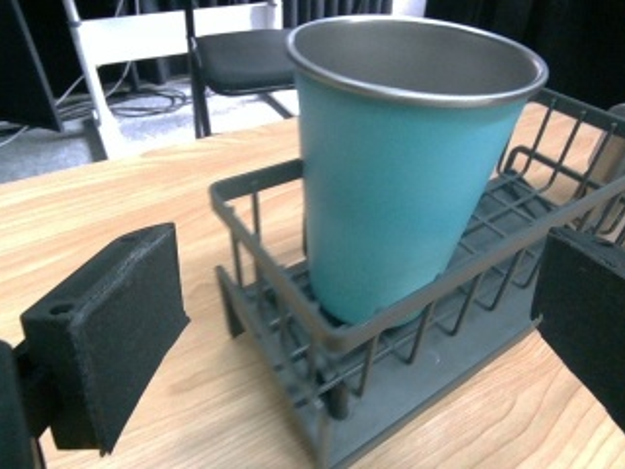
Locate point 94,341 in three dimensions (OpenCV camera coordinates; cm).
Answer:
(-3.3, 1.6, 6.4)

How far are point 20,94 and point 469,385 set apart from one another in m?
1.651

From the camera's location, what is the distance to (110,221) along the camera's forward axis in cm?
31.7

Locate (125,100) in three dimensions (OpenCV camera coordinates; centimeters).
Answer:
(-83.3, -59.8, 190.0)

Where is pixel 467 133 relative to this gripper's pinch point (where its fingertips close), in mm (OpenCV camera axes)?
(33, -36, 6)

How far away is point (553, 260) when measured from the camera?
0.084 m

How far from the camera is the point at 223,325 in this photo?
0.249 meters

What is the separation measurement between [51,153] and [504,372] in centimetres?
175.7

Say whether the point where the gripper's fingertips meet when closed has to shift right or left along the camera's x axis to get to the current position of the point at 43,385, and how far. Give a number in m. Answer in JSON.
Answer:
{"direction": "left", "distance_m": 0.050}

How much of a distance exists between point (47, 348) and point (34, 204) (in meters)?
0.326

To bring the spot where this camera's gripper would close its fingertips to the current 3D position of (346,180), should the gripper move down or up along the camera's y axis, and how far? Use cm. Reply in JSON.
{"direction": "up", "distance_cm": 2.5}

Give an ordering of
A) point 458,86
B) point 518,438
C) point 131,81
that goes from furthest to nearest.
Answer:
1. point 131,81
2. point 518,438
3. point 458,86

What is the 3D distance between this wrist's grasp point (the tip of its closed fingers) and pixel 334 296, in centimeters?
7.3

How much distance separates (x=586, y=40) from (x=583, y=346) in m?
1.510

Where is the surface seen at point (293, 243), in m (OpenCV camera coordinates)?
(-0.013, 0.006, 0.304)

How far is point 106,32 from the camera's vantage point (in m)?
1.499

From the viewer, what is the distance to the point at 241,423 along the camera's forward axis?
205 millimetres

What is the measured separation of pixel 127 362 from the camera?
7.3cm

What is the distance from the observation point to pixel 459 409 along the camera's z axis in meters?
0.212

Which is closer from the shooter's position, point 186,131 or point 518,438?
point 518,438

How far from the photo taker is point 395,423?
0.194 meters

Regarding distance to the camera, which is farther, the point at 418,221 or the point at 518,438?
the point at 518,438

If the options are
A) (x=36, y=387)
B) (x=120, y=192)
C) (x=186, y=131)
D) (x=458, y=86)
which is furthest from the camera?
(x=186, y=131)

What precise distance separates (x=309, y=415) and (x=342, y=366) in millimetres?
25

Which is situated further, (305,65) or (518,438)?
(518,438)

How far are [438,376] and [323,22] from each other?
16.9 centimetres

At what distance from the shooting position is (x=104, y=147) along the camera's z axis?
1.571 metres
